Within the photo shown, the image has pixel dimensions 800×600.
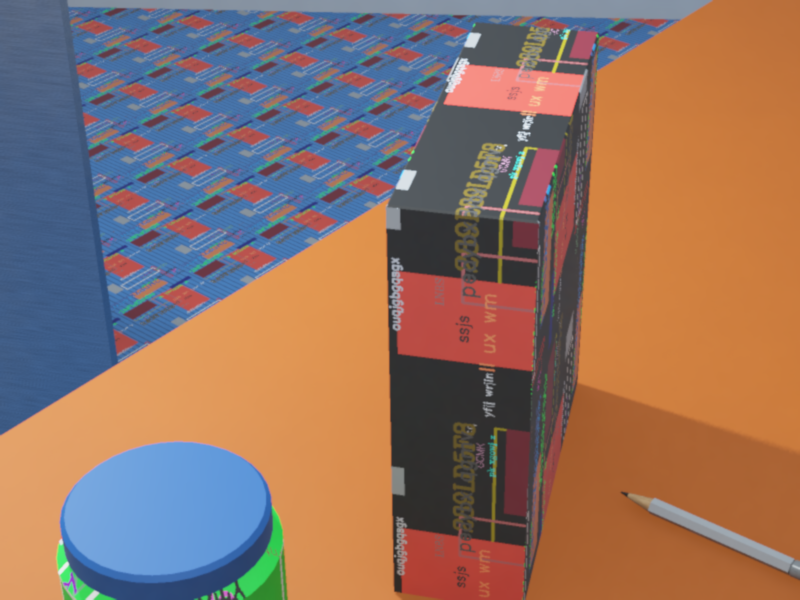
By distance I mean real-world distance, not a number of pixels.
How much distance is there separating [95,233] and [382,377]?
0.65 m

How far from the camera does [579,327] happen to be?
32.74 inches

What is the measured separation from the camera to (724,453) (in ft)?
2.65

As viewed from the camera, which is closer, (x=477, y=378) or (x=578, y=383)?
(x=477, y=378)

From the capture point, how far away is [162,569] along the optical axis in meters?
0.57

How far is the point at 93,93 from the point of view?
3106 millimetres

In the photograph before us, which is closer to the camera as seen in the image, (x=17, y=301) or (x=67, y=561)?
(x=67, y=561)

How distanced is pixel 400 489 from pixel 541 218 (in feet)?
0.51

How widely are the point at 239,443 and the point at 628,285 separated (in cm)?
26.7

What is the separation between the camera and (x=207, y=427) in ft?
2.73

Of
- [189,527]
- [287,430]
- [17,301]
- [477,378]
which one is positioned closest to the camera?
[189,527]

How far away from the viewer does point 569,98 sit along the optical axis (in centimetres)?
68.6

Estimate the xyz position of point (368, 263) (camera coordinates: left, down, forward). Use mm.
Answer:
(20, -23, 967)

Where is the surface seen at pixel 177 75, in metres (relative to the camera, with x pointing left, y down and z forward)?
(0.453, -0.457, 3.170)

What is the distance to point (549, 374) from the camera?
70.7 cm

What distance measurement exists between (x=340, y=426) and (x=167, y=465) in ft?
0.72

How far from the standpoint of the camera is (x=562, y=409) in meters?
0.79
